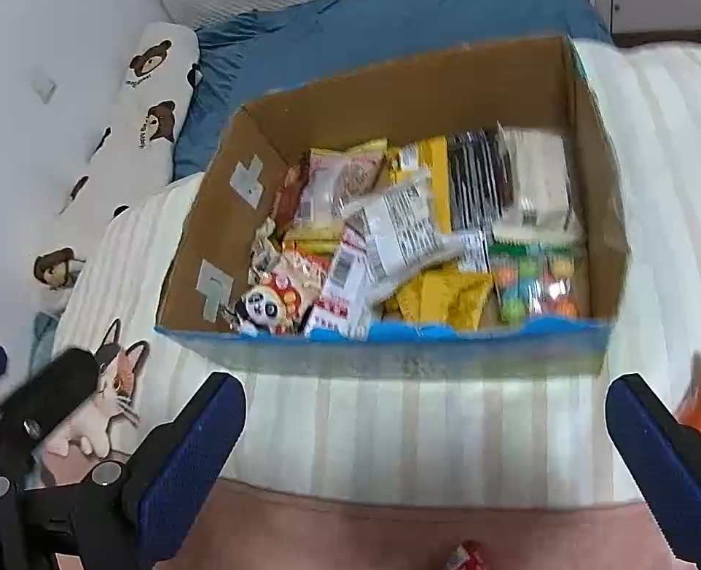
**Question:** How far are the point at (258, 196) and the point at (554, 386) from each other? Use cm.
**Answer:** 34.3 centimetres.

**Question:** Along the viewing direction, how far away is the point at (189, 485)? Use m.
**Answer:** 0.086 metres.

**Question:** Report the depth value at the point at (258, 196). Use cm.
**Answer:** 46.9 centimetres.

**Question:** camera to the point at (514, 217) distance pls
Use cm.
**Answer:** 31.8 centimetres.

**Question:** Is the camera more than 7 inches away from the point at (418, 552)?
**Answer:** Yes.

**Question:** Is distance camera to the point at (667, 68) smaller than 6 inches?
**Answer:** No.

